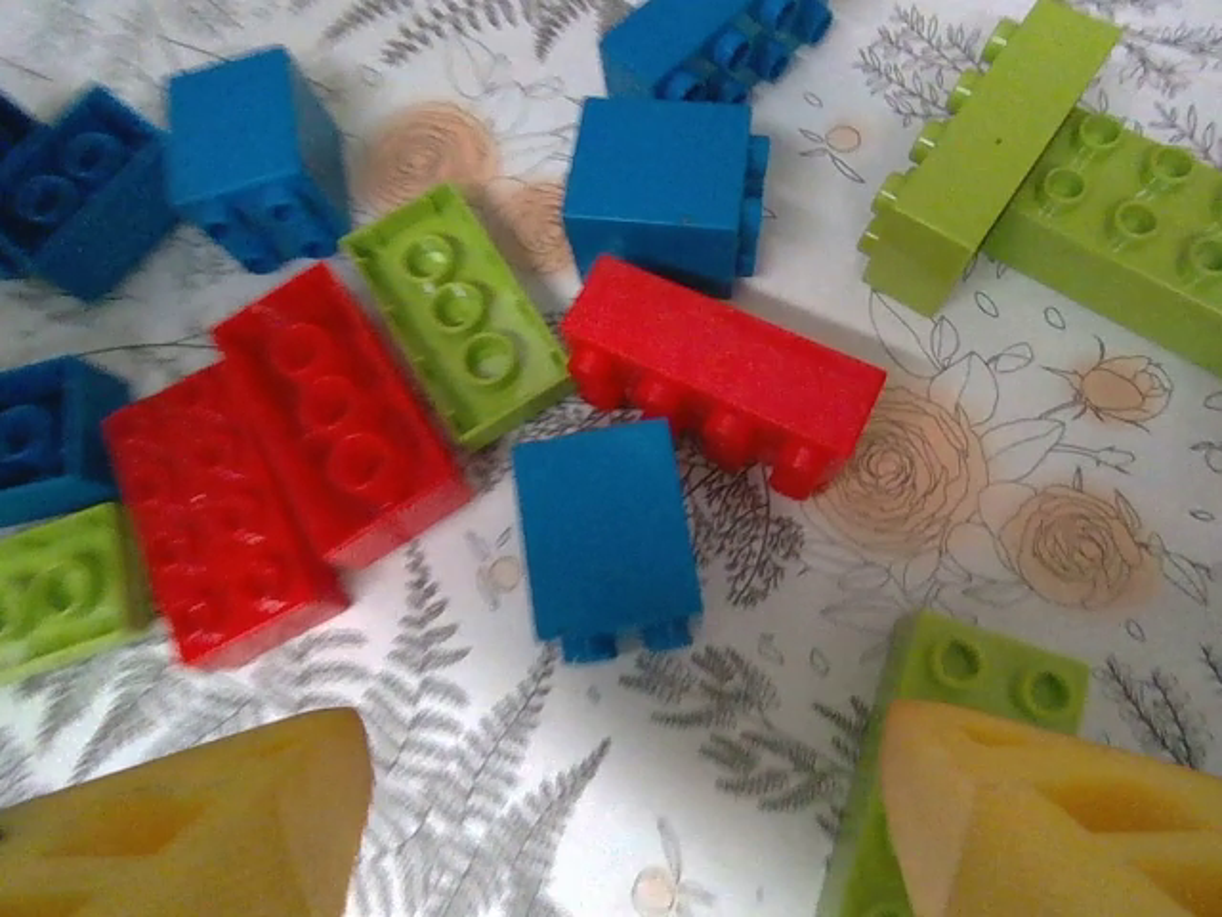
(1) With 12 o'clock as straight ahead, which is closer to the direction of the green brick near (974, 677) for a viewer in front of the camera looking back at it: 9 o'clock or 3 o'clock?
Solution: 9 o'clock
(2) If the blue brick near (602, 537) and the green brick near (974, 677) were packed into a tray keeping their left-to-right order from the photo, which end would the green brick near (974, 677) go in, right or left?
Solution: right
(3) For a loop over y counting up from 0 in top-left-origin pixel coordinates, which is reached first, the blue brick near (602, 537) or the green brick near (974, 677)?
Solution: the blue brick
